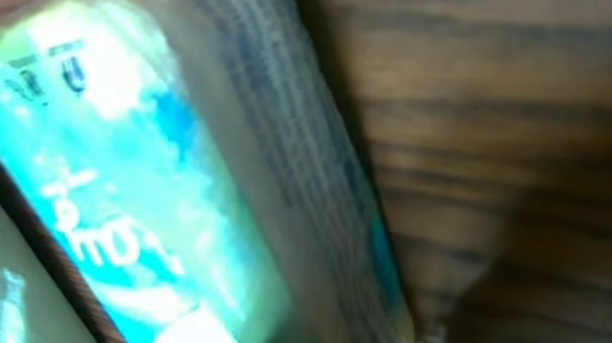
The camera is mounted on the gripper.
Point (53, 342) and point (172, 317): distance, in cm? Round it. 9 centimeters
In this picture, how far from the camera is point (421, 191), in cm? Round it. 8 centimeters
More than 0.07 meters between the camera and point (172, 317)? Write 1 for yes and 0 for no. 1
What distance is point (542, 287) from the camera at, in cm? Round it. 8 centimeters
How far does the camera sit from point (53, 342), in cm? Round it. 16 centimeters
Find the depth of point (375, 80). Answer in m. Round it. 0.08 meters
